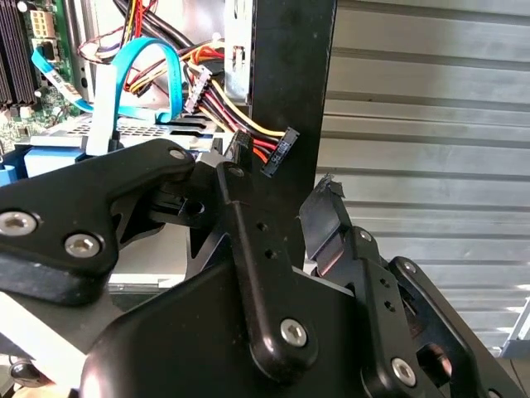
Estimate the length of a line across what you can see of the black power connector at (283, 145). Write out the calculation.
Real span ≈ 2.5 cm
Endpoints: (265, 175), (294, 130)
Span in pixels = √((294 − 265)² + (175 − 130)²) = 54 px
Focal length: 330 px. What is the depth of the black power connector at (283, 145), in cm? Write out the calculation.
Depth = focal length × real span ÷ span in pixels = 330 × 2.5 ÷ 54 = 15.3 cm
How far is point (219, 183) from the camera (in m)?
0.107
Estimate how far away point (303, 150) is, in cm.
16.7
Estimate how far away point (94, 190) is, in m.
0.078
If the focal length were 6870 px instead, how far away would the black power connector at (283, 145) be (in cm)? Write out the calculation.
Depth = focal length × real span ÷ span in pixels = 6870 × 2.5 ÷ 54 = 318.1 cm
